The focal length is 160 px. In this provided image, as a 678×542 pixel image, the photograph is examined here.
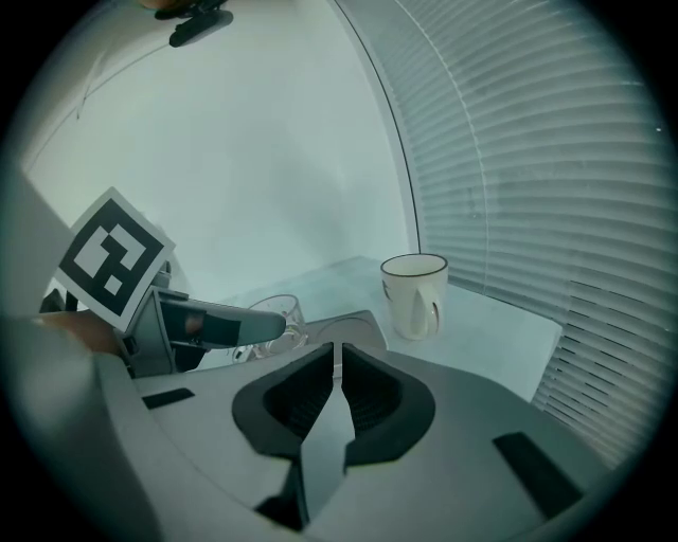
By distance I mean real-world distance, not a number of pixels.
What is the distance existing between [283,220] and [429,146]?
459 millimetres

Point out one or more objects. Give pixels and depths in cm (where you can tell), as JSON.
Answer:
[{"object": "white mug", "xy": [414, 296], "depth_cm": 15.0}, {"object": "cup", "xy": [293, 317]}]

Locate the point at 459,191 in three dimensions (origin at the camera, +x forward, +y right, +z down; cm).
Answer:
(23.6, 21.9, -14.1)

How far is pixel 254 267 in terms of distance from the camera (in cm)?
50.9

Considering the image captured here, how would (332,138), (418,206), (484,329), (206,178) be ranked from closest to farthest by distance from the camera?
(484,329) < (418,206) < (206,178) < (332,138)

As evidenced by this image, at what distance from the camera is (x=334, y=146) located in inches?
20.04

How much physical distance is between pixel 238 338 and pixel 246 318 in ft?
0.05

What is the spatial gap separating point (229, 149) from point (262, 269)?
0.43 meters

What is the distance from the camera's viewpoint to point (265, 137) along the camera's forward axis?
42.3cm

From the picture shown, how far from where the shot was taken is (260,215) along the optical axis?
0.48 meters

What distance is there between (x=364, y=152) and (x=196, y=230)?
578 millimetres

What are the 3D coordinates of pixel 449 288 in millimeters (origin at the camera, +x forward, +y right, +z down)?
(260, 203, 37)

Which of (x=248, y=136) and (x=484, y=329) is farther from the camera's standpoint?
(x=248, y=136)

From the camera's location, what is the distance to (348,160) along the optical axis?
18.68 inches

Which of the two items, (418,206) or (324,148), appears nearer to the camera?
(418,206)

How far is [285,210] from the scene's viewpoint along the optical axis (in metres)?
0.51

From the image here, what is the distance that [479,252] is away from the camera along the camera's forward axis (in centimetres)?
23.7

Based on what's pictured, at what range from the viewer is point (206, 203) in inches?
16.12
